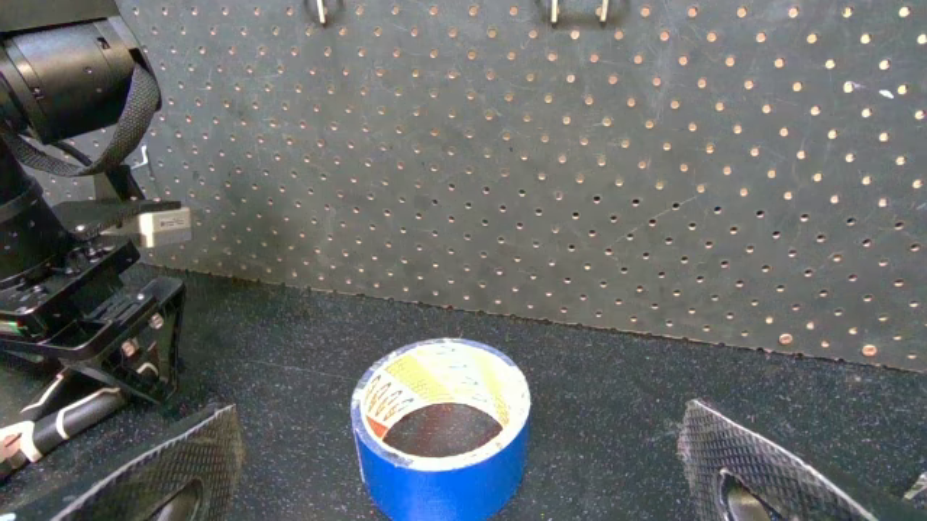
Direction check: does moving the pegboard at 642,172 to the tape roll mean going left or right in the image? left
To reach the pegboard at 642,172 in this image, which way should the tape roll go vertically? up
